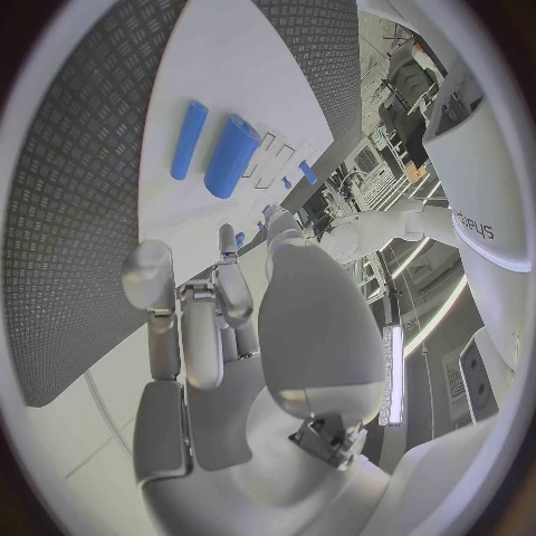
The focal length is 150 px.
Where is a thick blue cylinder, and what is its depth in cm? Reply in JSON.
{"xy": [239, 140], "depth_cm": 10.2}
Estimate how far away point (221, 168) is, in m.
0.117
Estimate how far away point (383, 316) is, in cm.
190.0
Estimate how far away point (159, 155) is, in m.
0.086
